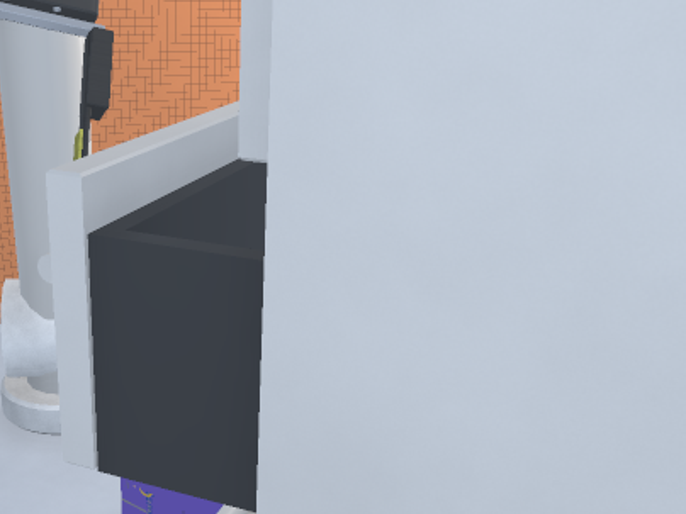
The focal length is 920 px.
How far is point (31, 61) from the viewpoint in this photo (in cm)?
78.7

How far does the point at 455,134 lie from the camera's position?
21.3cm

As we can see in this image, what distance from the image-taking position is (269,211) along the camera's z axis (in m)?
0.232

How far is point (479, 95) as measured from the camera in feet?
0.687

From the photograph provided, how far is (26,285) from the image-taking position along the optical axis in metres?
0.900

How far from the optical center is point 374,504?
0.248m

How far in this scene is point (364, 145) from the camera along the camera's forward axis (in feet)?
0.722
